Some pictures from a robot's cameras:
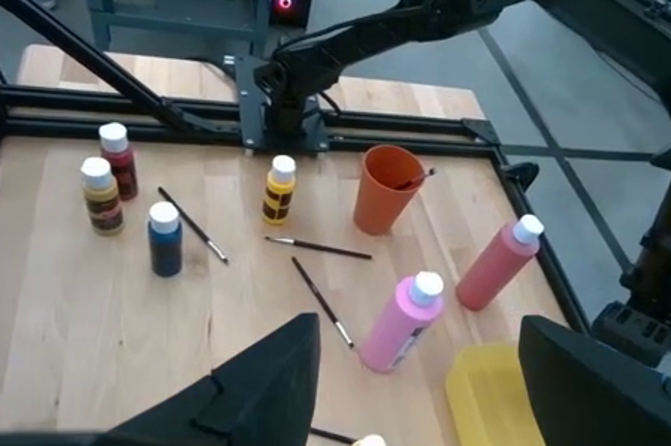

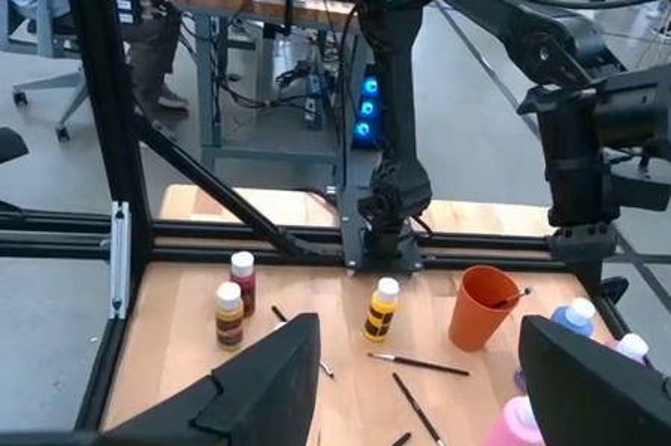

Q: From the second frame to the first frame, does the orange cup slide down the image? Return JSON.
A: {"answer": "no"}
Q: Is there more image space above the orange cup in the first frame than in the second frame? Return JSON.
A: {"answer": "no"}
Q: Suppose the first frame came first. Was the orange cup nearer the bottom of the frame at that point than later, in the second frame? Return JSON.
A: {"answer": "no"}
